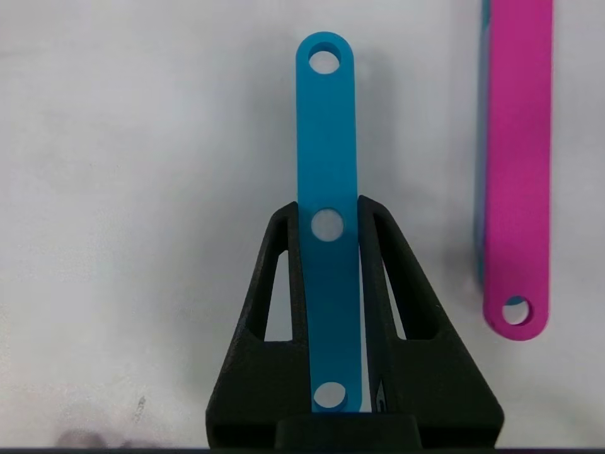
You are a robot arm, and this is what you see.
The depth at the spot at (314, 65) is 15 cm.
From the viewpoint of this photo, the blue strip seen at (325, 145) is 13 cm away.
The camera's distance to the spot at (593, 361) comes out to 14 cm.
The camera sees the spot at (14, 190) at a depth of 15 cm.
Out of the spot at (450, 368) and the spot at (239, 172), the one further from the camera is the spot at (239, 172).
The depth of the spot at (183, 131) is 15 cm.
